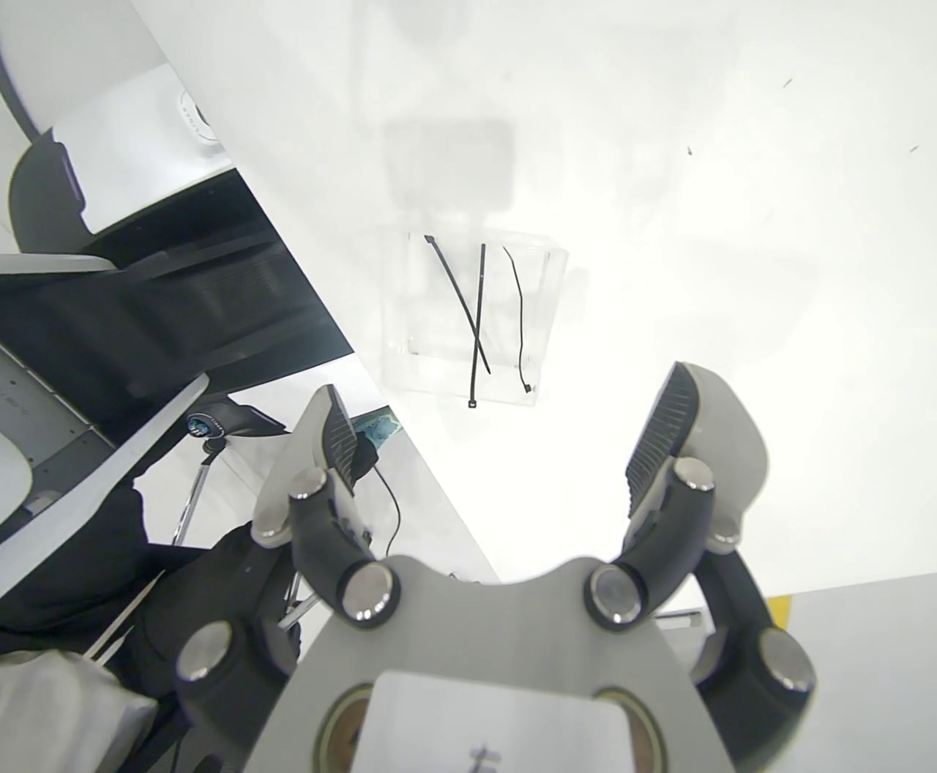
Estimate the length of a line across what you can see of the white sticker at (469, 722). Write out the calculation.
Physical span ~ 3.6 cm
Endpoints: (364, 722), (627, 722)
Span in pixels = 627 - 364 = 263 px
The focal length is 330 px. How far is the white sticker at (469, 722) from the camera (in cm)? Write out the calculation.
Depth = focal length * physical span / span in pixels = 330 * 3.6 / 263 = 4.5 cm
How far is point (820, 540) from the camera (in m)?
0.300
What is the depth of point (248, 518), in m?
1.334
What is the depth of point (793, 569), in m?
0.322
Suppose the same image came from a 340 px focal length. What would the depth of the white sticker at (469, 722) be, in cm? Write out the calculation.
Depth = focal length * physical span / span in pixels = 340 * 3.6 / 263 = 4.7 cm
